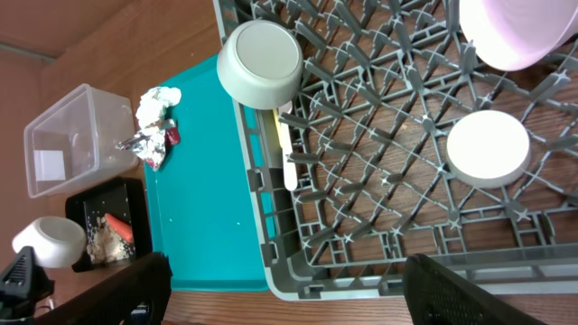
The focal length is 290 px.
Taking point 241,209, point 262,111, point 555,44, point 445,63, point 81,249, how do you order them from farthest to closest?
point 81,249 → point 241,209 → point 262,111 → point 445,63 → point 555,44

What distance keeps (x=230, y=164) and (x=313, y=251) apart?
0.681ft

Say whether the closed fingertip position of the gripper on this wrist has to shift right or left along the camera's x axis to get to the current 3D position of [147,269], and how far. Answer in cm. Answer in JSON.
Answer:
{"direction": "left", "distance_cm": 3.8}

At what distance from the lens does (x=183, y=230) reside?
1.887ft

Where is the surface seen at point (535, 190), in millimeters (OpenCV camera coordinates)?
(262, 31, 305)

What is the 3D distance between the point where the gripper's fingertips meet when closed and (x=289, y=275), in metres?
0.31

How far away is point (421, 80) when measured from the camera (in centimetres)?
33.5

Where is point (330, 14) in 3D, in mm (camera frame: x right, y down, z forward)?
(60, -201, 402)

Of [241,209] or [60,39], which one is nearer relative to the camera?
[241,209]

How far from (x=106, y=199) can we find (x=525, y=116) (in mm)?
817

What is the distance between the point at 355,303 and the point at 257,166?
0.759ft

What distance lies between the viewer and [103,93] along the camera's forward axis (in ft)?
2.02

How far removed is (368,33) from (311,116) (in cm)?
13.4

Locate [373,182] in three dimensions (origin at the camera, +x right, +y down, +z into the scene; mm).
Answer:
(116, 29, 392)

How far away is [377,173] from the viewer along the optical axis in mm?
388

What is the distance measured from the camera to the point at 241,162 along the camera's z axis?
50.6 centimetres

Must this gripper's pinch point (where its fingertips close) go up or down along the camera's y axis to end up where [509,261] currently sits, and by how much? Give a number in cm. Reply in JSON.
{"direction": "down", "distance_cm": 6.6}

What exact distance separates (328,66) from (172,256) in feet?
1.55

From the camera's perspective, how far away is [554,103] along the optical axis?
29.5 centimetres

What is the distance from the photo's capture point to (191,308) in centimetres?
55.8

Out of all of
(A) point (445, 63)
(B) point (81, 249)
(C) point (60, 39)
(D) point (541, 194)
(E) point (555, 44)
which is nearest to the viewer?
(E) point (555, 44)

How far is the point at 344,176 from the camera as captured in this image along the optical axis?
411 mm

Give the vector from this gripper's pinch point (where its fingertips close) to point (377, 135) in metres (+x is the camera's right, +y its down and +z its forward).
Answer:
(0.096, -0.062, 0.216)

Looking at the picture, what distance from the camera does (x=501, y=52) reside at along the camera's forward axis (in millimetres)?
272

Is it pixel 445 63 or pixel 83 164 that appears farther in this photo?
pixel 83 164

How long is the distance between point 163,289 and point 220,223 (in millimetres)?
449

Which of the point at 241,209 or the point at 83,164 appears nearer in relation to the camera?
the point at 241,209
